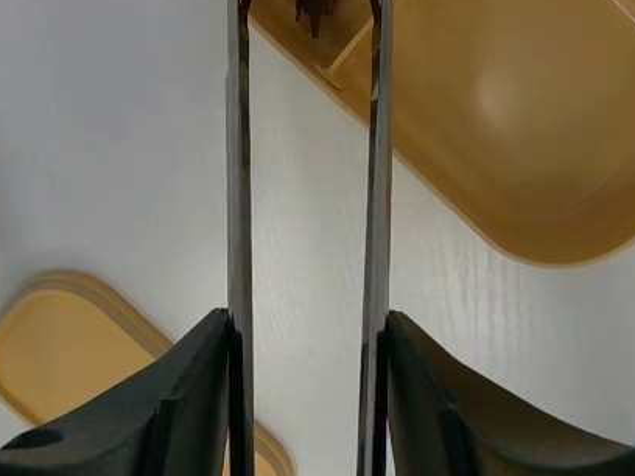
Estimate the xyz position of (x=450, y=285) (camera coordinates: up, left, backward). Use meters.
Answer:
(-0.022, -0.061, -0.281)

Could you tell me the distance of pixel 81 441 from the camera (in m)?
0.07

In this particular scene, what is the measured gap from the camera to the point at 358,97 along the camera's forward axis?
0.763ft

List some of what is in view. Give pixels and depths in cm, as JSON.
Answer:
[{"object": "lunch box", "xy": [557, 70], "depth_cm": 24.0}]

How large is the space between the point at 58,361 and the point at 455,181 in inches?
8.97

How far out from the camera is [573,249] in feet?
0.76

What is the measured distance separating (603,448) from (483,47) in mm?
205

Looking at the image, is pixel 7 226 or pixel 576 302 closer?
pixel 576 302

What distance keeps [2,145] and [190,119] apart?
99mm

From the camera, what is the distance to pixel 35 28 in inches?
10.70

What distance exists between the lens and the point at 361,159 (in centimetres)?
26.8

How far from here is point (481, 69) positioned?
0.802ft

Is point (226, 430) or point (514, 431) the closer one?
point (514, 431)

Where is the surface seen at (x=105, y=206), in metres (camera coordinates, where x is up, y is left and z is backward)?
(0.016, 0.103, -0.296)

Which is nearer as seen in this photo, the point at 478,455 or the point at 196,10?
the point at 478,455

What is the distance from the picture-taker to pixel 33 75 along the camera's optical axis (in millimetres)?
279

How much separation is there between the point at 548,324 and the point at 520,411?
0.21m

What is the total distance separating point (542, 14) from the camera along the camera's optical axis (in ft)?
0.77
